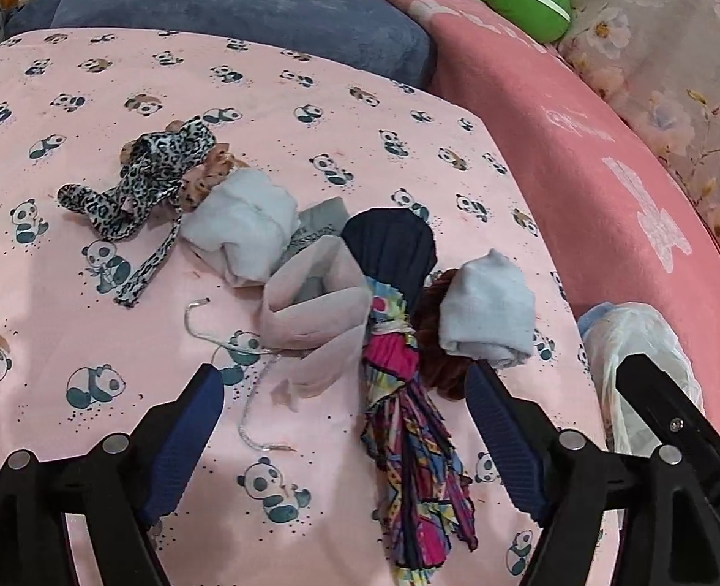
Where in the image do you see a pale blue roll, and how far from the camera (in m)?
[488, 315], 0.189 m

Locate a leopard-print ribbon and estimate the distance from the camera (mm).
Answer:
[139,184], 184 mm

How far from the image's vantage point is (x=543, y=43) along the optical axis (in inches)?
37.42

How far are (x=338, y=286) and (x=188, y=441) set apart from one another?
0.118 m

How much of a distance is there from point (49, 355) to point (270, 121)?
24.4cm

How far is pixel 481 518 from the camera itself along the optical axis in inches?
7.60

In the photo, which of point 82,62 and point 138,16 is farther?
point 138,16

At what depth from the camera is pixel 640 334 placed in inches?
15.22

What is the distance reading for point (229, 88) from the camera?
0.955 ft

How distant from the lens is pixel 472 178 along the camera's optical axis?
0.364m

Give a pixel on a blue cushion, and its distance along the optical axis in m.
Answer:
(243,0), 0.434 m

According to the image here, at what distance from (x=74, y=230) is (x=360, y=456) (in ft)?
0.697

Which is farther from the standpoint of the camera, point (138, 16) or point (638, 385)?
point (138, 16)

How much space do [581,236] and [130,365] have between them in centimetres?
55.0

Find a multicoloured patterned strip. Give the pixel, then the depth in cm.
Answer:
(411,453), 18.0 cm

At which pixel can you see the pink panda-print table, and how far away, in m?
(35,245), 0.163 m

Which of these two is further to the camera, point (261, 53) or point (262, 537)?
point (261, 53)

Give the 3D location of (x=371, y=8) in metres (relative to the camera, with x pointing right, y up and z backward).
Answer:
(0.030, 0.570, -0.605)

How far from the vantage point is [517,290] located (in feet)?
0.651

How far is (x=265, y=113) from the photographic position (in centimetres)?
29.0

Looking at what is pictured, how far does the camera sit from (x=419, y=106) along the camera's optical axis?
1.333 ft

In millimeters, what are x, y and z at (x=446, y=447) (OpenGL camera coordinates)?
(47, -84, -189)
